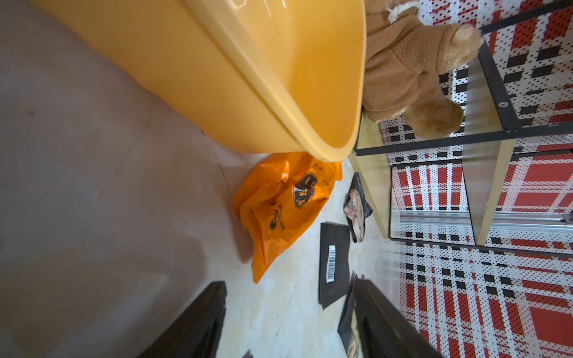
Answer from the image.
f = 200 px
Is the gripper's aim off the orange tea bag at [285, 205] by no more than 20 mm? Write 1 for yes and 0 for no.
1

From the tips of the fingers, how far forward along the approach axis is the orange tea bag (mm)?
54 mm

